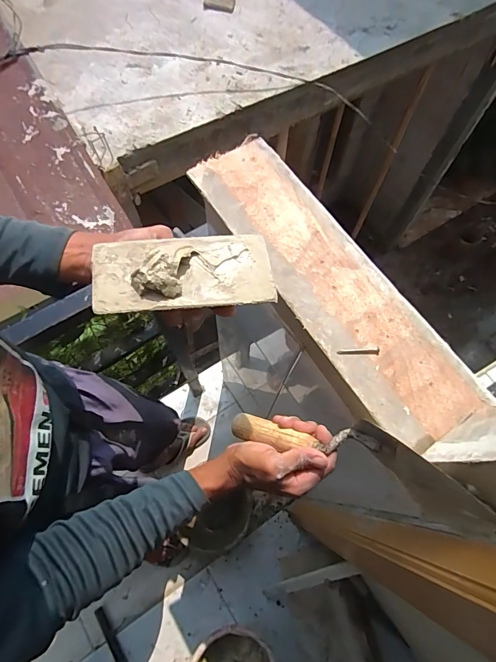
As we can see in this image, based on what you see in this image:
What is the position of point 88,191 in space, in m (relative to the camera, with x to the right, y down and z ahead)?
(-0.628, -0.552, 1.530)

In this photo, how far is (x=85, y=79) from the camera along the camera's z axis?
1915mm

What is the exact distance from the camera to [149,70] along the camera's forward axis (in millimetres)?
1959

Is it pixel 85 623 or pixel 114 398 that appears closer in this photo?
pixel 114 398

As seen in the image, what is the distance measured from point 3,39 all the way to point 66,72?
0.951 feet

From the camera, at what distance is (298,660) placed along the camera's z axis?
1155mm

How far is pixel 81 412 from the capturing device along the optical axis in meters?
0.552

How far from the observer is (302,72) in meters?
1.952

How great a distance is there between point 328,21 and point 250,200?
2.252 meters

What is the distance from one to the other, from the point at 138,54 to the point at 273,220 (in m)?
1.932

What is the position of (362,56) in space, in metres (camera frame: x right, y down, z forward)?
(0.593, -1.423, 2.012)

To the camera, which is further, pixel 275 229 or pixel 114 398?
pixel 114 398

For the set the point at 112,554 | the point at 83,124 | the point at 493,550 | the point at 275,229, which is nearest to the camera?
the point at 493,550

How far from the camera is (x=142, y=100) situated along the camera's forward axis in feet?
6.102

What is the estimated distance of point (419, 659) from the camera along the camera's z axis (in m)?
1.056

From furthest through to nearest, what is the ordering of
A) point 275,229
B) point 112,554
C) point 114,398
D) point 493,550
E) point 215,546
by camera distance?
point 215,546 → point 114,398 → point 275,229 → point 112,554 → point 493,550

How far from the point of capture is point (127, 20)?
205.8 cm

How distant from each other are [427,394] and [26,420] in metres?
0.430

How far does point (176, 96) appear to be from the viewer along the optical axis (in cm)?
189.6

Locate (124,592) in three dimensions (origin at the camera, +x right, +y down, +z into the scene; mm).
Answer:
(-390, 828, 1229)

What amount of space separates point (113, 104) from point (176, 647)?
2.198 meters

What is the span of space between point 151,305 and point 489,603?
357 millimetres
